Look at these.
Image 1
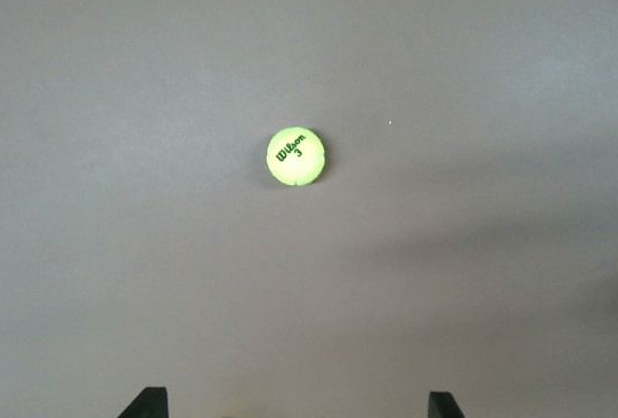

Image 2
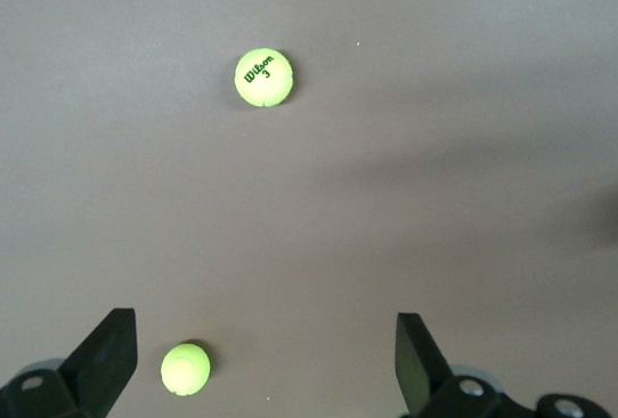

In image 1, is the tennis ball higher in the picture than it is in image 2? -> No
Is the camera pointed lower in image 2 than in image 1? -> Yes
